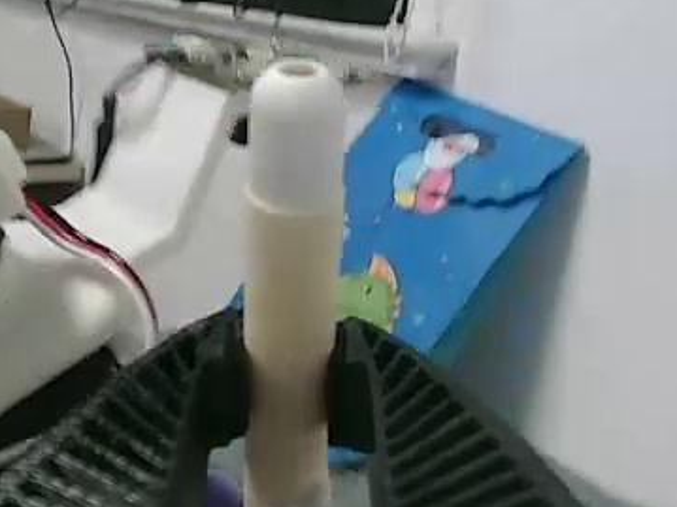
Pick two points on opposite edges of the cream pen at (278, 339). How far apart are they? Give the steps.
Actual size ~ 1.3 cm
Edge pixels: (244, 338), (333, 341)
Apparent size = sqrt((333 - 244)**2 + (341 - 338)**2) = 89 px
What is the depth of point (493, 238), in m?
0.551
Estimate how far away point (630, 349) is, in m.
0.532
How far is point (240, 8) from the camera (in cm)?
84.8
